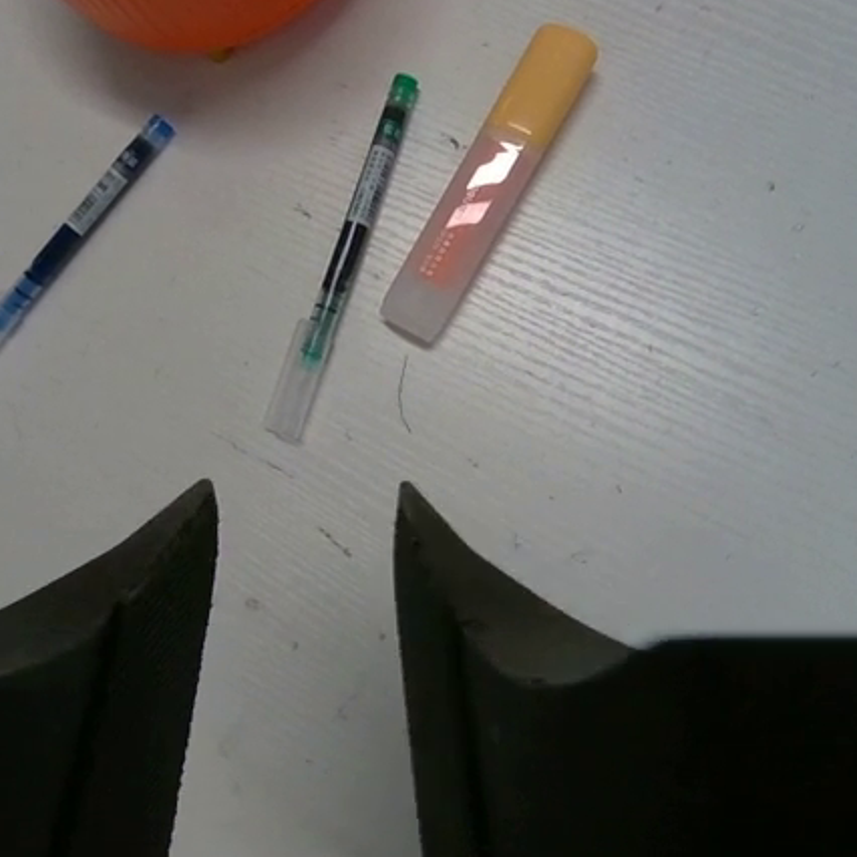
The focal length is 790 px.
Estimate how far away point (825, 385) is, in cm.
25.6
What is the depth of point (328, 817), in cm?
28.5
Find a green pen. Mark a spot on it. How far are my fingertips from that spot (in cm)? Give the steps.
Where the fingertips would meet: pixel (305, 500), depth ≈ 14.9 cm
Green pen: pixel (312, 338), depth ≈ 29.4 cm
Ahead = object depth - fingertip depth = 29.4 - 14.9 = 14.5 cm
Right of the fingertips ≈ -0.3 cm
Down from the fingertips ≈ -4.4 cm
Straight-line distance = √(ahead² + right² + down²) = √(14.5² + (-0.3)² + (-4.4)²) = 15.2 cm
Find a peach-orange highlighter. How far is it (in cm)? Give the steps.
Position in the image: (483, 194)
Edge pixels: (404, 331), (576, 30)
Size in pixels = √((576 - 404)² + (331 - 30)²) = 347 px
True size ≈ 11.8 cm
Distance from the camera = focal length × true size / size in pixels = 790 × 11.8 / 347 = 26.9 cm
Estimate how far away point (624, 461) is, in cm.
26.9
